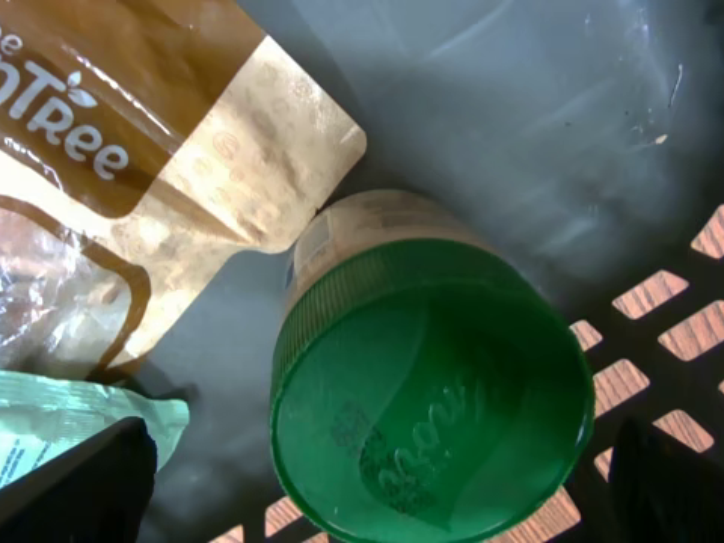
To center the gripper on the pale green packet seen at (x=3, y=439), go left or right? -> Left
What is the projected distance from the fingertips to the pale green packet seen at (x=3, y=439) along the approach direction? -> 4.0 cm
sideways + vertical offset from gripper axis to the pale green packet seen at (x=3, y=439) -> Left: 10.8 cm, down: 3.9 cm
